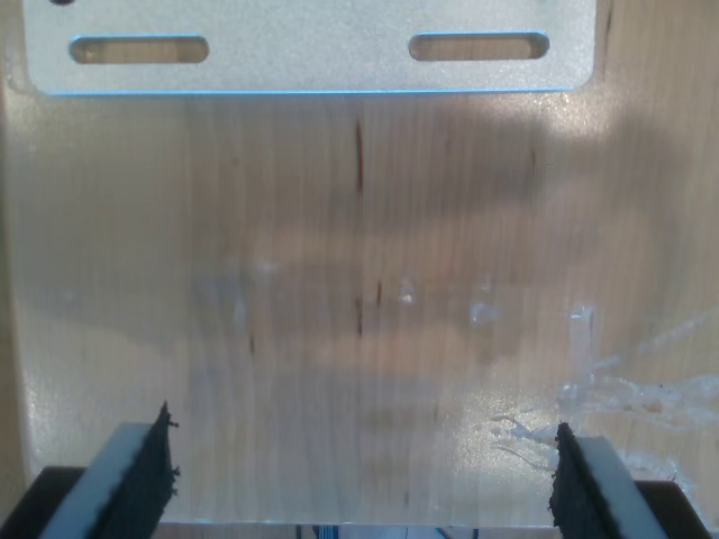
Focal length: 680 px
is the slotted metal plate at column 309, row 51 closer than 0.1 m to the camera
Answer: No
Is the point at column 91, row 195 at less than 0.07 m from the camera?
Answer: No
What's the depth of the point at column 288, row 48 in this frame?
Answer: The scene depth at the point at column 288, row 48 is 0.161 m.
